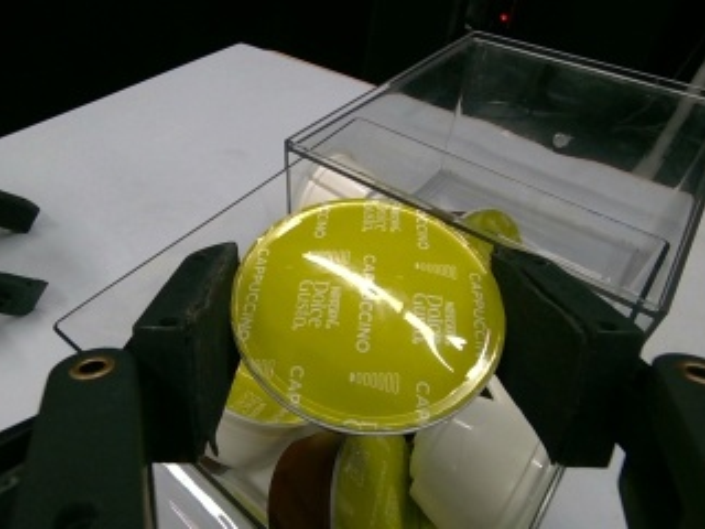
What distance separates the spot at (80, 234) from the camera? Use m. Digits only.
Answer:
0.313
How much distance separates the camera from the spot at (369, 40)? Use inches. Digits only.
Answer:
58.8
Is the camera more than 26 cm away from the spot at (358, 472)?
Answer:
No.
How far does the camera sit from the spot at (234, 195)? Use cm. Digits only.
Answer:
35.6
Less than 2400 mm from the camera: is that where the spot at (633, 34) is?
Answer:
Yes.
